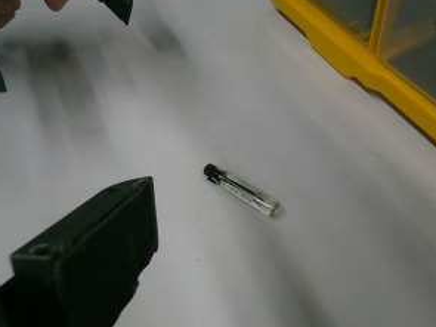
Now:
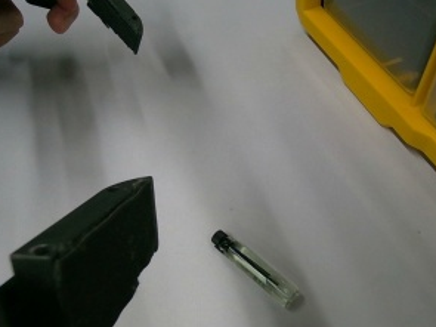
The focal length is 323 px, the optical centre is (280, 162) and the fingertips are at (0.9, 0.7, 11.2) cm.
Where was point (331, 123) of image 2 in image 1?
[302, 79]
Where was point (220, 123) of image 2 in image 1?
[205, 86]
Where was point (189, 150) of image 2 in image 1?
[179, 108]
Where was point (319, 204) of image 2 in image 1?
[296, 141]
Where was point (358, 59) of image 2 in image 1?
[321, 23]
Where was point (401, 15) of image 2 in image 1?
out of view
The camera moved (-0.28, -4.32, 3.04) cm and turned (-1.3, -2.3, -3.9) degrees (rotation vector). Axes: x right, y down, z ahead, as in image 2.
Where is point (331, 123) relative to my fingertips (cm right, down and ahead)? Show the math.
In image 1: (302, 79)
Lens distortion: small
Without the rotation = (302, 79) rotated by (1.3, 2.3, 3.9) degrees = (321, 73)
Disparity in y = 73 − 123 = -50 px
Pixels from centre = 73 − 162 = -89 px
Depth = (focal length × move down − pixels from centre × move ahead) / disparity = (323 × (-4.32) − (-89) × 3.04) / (-50) = (-1395.36 − (-270.56)) / (-50) = -1124.8 / (-50) = 22.5 cm
Right of the camera = (x − centre x) × depth / focal length = (331 − 280) × 22.5 / 323 = 3.6 cm
Down from the camera = (y − centre y) × depth / focal length = (123 − 162) × 22.5 / 323 = -2.7 cm
Offset = (right, down, depth) − fingertips = (3.6, -2.7, 22.5) − (0.9, 0.7, 11.2) = (2.7, -3.4, 11.3) cm
Between the fingers? no
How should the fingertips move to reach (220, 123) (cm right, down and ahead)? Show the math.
In image 1: (205, 86)
Lens distortion: small
Without the rotation = (205, 86) rotated by (1.3, 2.3, 3.9) degrees = (224, 74)
Disparity in y = 74 − 123 = -49 px
Pixels from centre = 74 − 162 = -88 px
Depth = (focal length × move down − pixels from centre × move ahead) / disparity = (323 × (-4.32) − (-88) × 3.04) / (-49) = (-1395.36 − (-267.52)) / (-49) = -1127.84 / (-49) = 23.0 cm
Right of the camera = (x − centre x) × depth / focal length = (220 − 280) × 23.0 / 323 = -4.3 cm
Down from the camera = (y − centre y) × depth / focal length = (123 − 162) × 23.0 / 323 = -2.8 cm
Offset = (right, down, depth) − fingertips = (-4.3, -2.8, 23.0) − (0.9, 0.7, 11.2) = (-5.2, -3.5, 11.8) cm
Between the fingers? no
